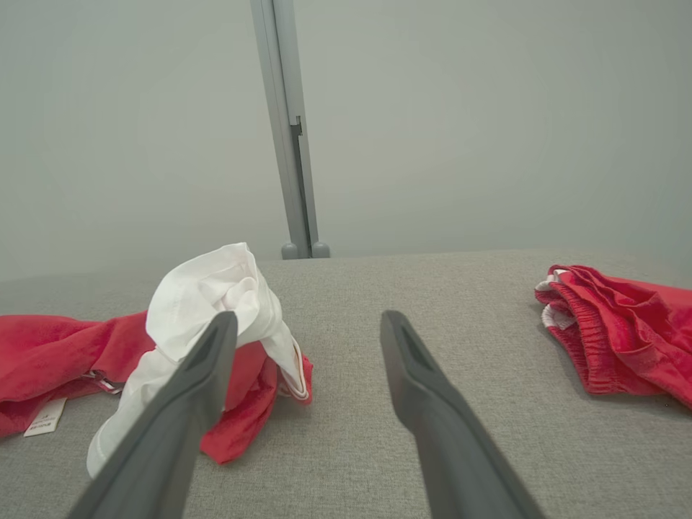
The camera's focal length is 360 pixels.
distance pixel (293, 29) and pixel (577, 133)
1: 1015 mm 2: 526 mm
2: 526 mm
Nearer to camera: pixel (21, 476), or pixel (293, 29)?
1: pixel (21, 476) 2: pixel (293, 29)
1: pixel (21, 476)
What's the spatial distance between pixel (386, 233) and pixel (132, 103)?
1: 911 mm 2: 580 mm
2: 580 mm
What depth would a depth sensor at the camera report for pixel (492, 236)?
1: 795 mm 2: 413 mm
1: 795 mm
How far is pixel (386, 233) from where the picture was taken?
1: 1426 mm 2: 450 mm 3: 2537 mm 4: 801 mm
4: 801 mm
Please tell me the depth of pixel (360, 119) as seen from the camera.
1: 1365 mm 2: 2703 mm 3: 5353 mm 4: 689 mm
4: 689 mm
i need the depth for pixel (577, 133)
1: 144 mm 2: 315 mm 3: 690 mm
3: 690 mm
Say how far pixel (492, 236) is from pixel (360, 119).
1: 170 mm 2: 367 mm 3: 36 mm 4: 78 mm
2: 367 mm
